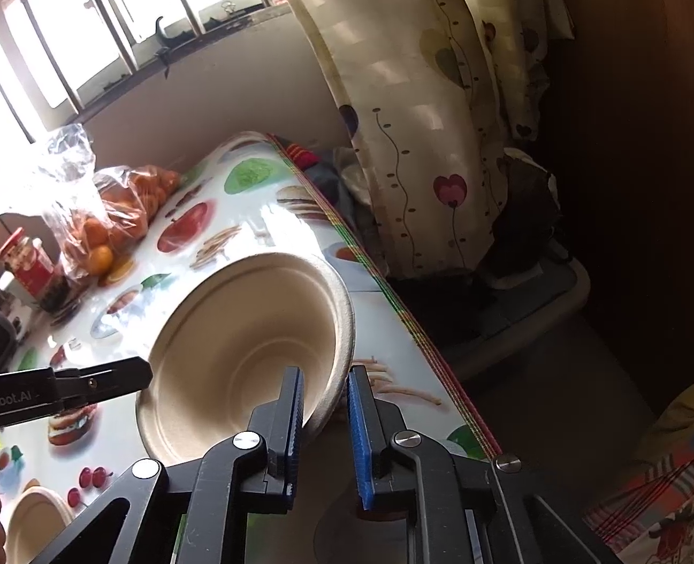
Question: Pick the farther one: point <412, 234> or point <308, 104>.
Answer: Point <308, 104> is the more distant one.

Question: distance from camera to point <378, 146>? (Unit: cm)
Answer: About 37.5 centimetres.

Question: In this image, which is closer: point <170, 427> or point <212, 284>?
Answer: That would be point <170, 427>.

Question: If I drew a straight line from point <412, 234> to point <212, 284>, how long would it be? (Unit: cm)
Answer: I get 28.9 centimetres.

